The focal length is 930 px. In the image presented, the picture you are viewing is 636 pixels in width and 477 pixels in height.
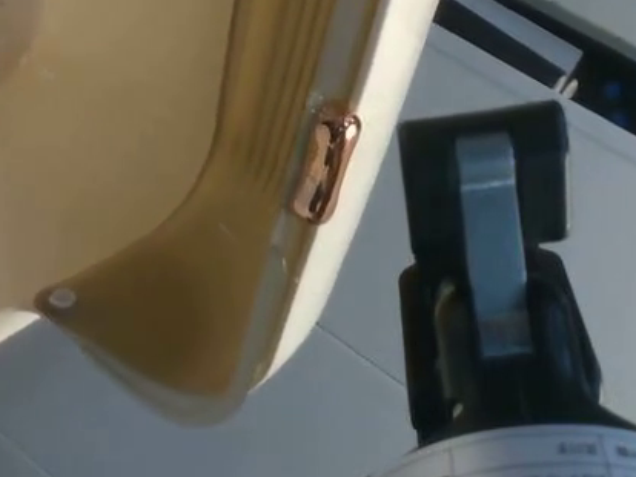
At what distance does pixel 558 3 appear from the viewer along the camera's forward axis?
1.727 metres

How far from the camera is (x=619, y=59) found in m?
1.785

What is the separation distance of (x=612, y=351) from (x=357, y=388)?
0.329 m

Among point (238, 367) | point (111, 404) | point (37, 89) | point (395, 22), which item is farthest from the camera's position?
point (111, 404)

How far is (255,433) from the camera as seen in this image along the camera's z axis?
127.1 cm

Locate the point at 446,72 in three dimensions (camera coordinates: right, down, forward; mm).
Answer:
(155, -199, 1140)

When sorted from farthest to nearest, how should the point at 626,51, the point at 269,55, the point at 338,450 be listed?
the point at 626,51 > the point at 338,450 > the point at 269,55

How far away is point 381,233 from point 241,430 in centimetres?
33.6

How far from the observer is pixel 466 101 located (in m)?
1.132

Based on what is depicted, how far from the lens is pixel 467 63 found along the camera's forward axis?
1131mm

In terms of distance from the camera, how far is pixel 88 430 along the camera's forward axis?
1342 mm

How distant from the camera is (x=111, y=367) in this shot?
1.387ft

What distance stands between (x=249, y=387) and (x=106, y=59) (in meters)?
0.237

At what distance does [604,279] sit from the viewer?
115.6cm

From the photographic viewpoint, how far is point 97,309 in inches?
17.37

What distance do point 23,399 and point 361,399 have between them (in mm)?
511

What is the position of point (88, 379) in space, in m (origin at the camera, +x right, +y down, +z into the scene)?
(-0.331, 0.204, 1.347)

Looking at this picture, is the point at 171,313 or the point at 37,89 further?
the point at 37,89

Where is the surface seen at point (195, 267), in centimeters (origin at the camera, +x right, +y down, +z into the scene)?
(-5.9, 1.4, 45.5)

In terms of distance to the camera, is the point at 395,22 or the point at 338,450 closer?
the point at 395,22

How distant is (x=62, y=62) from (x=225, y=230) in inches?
6.14

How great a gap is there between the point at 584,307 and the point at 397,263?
0.242m
